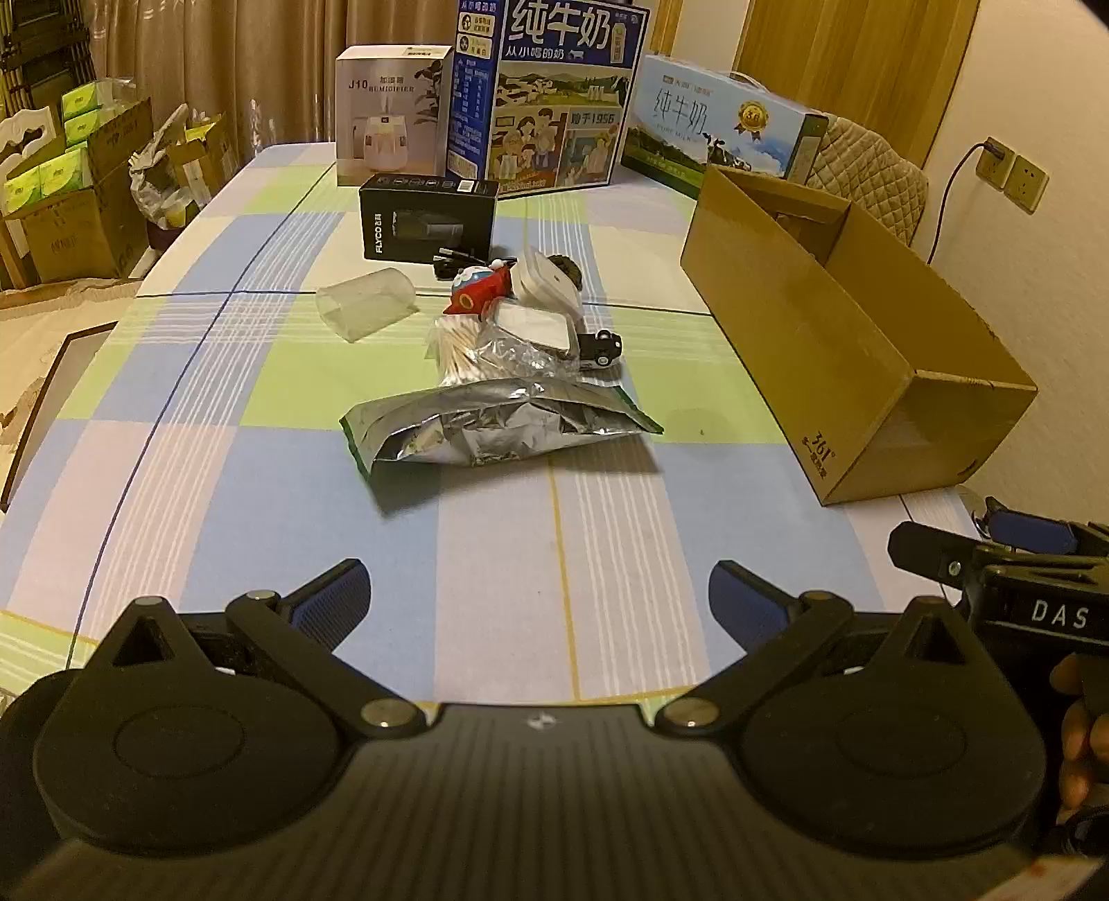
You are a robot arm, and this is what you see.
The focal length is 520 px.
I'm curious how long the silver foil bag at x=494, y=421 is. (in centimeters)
17.2 cm

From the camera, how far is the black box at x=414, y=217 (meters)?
0.439 m

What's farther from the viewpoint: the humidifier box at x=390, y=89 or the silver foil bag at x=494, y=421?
the humidifier box

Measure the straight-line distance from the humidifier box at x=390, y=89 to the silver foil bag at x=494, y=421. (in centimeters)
47.3 cm

